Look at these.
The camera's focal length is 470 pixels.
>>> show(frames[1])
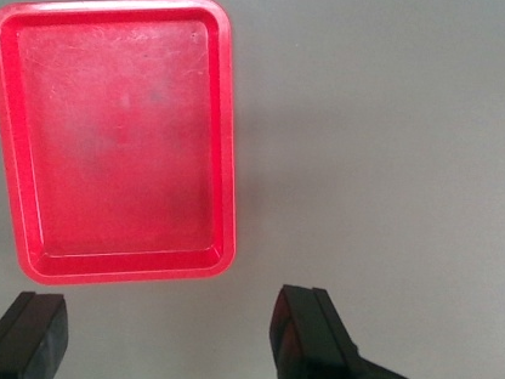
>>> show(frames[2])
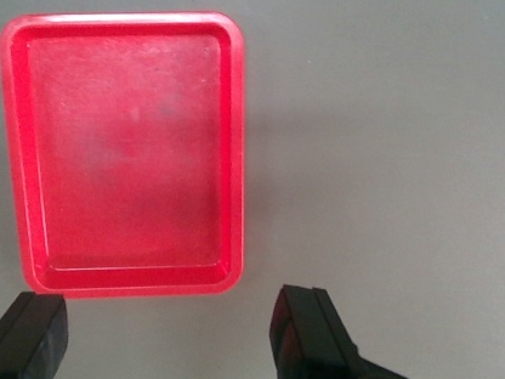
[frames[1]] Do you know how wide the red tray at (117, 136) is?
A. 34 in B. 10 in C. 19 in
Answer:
B
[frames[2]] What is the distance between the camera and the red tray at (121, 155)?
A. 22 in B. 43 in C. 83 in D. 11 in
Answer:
A
